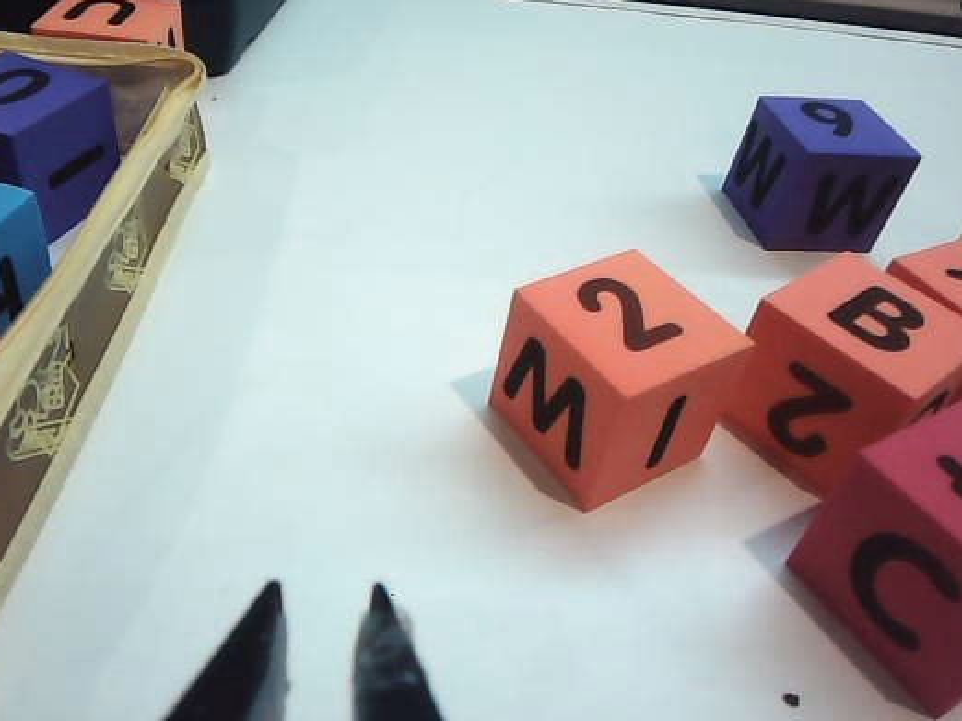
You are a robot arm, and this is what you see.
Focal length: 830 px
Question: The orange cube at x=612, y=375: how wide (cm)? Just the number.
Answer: 6.9

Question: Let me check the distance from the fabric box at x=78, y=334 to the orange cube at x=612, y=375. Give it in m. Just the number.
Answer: 0.160

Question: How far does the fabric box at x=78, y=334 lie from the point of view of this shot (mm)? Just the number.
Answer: 257

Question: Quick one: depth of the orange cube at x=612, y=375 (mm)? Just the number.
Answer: 227

